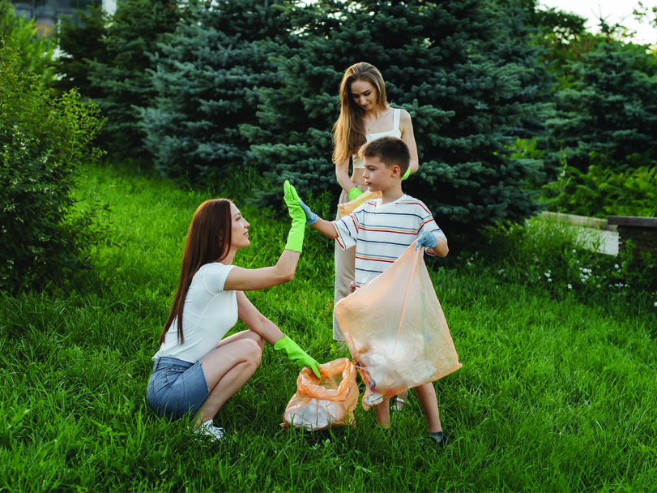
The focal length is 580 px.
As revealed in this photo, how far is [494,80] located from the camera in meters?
6.46

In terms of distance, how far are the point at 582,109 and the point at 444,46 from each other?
6.11 m

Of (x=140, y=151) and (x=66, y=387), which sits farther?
(x=140, y=151)

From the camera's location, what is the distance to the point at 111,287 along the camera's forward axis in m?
4.60

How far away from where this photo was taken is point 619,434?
3.05 m

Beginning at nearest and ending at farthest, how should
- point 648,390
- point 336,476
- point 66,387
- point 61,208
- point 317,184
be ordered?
point 336,476 < point 66,387 < point 648,390 < point 61,208 < point 317,184

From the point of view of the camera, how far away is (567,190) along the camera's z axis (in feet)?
36.6

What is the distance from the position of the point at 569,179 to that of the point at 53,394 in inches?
390

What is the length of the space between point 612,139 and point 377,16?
263 inches

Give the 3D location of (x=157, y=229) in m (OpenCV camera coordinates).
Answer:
(-1.91, -0.19, 6.51)

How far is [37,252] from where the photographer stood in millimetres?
4267

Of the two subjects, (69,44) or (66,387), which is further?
(69,44)

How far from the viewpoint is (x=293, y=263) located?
109 inches

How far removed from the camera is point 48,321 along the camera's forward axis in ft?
12.8

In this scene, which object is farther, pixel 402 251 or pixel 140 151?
pixel 140 151

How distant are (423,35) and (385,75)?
2.34 feet

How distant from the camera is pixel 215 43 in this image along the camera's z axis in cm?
900

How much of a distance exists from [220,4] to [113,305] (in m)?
6.50

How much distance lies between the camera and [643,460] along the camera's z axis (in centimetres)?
290

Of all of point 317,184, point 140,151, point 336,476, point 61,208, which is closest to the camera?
point 336,476

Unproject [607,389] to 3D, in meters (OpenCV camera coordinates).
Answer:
(1.78, 0.91, 3.71)

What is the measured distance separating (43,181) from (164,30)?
837 centimetres

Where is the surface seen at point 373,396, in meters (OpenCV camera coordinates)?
(0.21, 0.70, 2.72)
